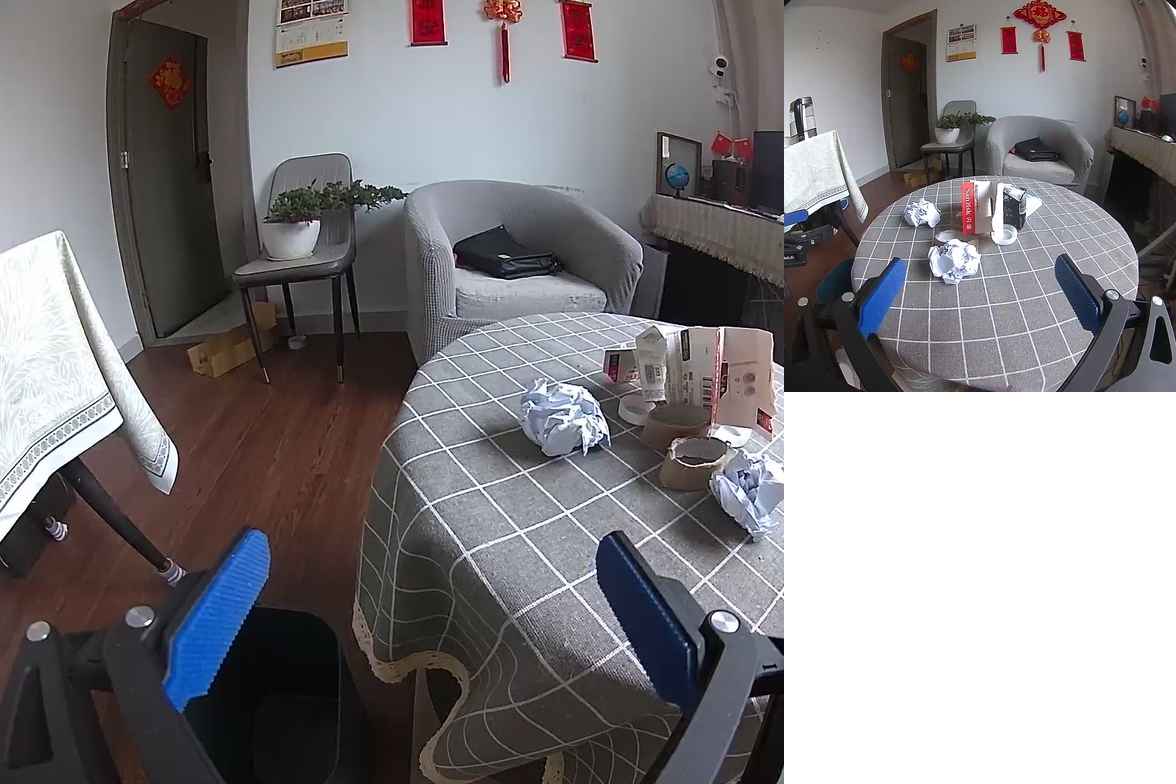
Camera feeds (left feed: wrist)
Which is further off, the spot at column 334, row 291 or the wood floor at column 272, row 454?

the spot at column 334, row 291

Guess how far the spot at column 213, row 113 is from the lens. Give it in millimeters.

2103 millimeters

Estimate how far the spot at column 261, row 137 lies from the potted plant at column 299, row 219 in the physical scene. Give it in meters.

0.620 meters

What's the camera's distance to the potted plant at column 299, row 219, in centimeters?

126.6 centimeters

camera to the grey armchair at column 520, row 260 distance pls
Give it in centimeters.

121.7 centimeters

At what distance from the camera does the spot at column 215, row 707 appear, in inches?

14.4 inches

